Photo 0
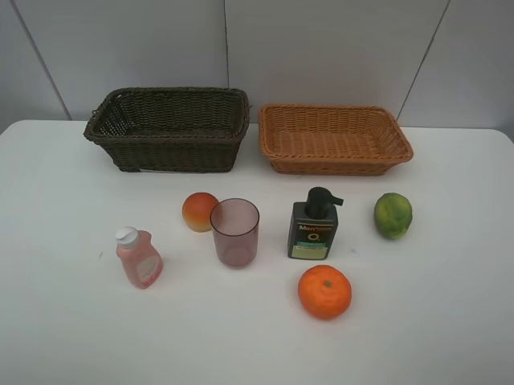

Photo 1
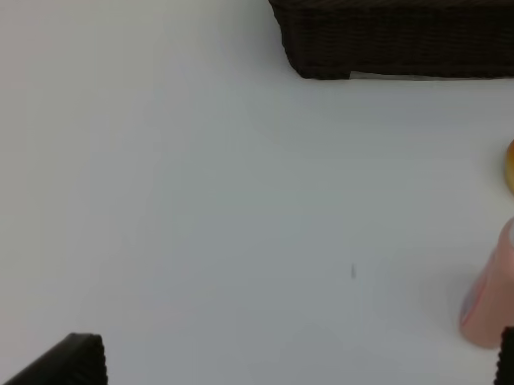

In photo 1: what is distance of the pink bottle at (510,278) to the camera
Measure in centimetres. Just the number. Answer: 31.1
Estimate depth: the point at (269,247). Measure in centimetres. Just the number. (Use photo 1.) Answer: 43.4
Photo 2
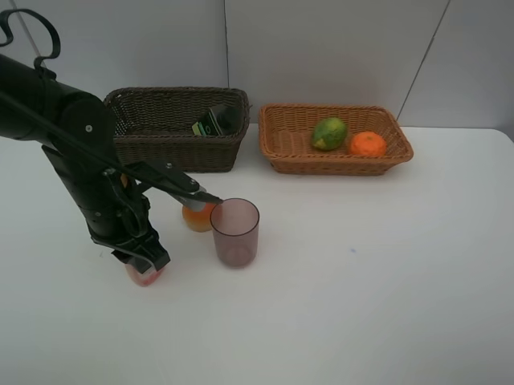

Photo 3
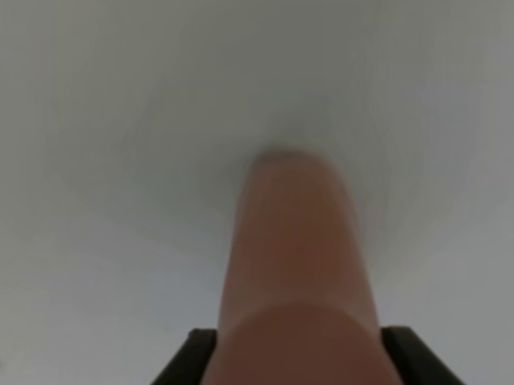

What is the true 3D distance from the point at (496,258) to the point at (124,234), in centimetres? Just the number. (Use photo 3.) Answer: 10.8
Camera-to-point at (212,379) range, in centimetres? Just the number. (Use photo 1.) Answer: 37.3
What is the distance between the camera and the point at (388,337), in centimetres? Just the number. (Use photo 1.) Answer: 39.0
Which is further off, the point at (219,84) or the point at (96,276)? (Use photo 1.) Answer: point at (219,84)
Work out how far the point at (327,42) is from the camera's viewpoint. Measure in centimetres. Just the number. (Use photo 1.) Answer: 50.3
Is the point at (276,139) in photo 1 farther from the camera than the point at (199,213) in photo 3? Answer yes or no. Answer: Yes.
